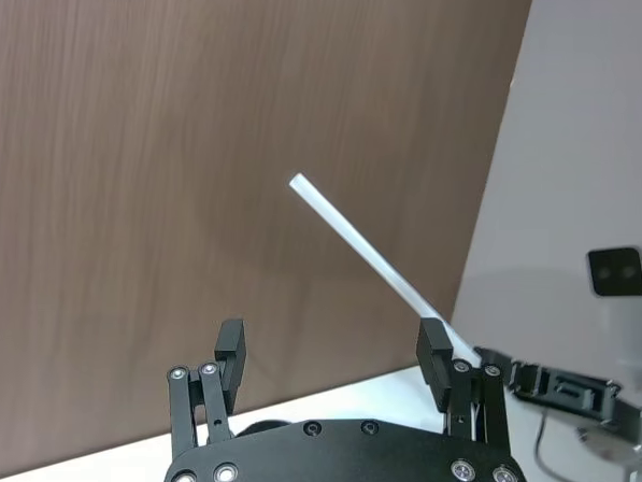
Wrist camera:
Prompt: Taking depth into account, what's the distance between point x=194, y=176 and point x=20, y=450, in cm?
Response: 29.7 cm

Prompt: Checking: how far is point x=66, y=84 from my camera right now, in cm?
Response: 32.8 cm

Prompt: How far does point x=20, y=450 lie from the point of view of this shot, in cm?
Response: 37.8 cm

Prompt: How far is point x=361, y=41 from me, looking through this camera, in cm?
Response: 52.0 cm

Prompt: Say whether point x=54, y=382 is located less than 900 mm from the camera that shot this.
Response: Yes

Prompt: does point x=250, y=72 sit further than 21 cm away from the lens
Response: Yes

